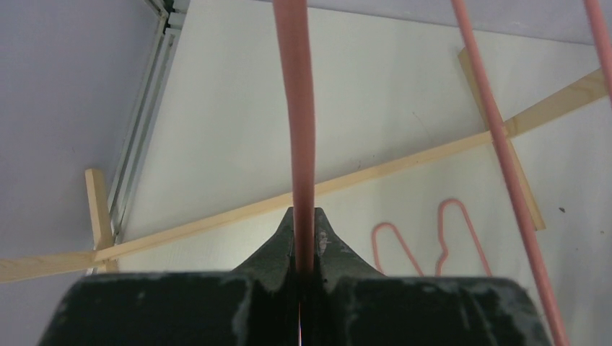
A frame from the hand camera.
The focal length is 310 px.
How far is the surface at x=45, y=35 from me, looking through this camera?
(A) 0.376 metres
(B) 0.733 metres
(A) 0.376 metres
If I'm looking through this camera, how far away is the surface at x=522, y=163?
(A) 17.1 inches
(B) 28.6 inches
(A) 17.1 inches
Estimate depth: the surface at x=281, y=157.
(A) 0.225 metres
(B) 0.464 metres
(B) 0.464 metres
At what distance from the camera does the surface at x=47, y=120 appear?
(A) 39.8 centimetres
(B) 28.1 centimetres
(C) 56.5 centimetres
(A) 39.8 centimetres
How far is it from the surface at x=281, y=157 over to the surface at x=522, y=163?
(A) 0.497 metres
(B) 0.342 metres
(B) 0.342 metres
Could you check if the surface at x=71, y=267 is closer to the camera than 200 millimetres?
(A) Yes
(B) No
(B) No
